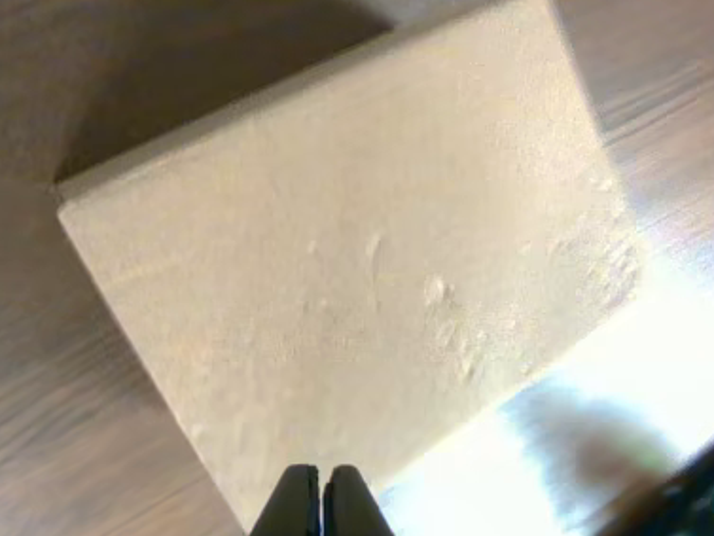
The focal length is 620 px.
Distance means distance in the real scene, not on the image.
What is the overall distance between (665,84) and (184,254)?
37.4 cm

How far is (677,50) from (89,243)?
1.348ft

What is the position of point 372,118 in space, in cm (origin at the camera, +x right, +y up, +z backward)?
(0.5, 5.2, -21.5)

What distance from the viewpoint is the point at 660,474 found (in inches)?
20.14

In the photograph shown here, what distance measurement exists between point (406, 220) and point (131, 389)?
6.49 inches

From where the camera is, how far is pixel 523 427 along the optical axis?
42.7 cm

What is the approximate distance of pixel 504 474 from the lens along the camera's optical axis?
0.428 m

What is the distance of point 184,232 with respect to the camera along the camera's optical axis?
195 millimetres

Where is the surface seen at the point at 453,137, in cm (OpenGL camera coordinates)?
(3.5, 4.8, -23.0)

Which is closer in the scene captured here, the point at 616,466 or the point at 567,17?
the point at 567,17

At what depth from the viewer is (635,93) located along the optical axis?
0.417 meters

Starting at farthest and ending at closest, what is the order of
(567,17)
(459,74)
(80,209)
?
(567,17)
(459,74)
(80,209)

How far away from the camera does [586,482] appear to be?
1.540 feet

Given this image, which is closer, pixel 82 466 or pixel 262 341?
pixel 262 341

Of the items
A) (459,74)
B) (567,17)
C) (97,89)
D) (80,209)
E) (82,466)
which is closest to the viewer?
(80,209)

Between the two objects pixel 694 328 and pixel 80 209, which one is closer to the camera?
pixel 80 209

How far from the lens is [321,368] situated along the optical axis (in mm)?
224

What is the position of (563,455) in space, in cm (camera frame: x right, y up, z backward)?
(15.1, -13.8, -45.2)

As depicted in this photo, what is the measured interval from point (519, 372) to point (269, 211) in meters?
0.131

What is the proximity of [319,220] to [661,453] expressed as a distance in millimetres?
428

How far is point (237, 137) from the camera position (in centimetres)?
19.7

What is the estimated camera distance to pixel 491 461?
1.376 feet

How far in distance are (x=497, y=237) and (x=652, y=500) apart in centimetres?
38.9
